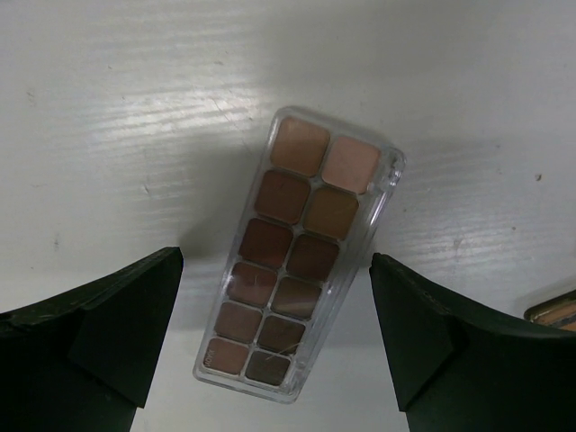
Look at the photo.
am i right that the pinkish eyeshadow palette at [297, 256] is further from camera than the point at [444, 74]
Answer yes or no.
Yes
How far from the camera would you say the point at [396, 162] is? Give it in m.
0.139
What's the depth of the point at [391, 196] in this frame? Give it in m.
0.145
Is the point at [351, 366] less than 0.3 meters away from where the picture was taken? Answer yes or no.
Yes
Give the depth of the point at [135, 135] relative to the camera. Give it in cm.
13.8
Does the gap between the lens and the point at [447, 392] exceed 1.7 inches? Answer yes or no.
Yes
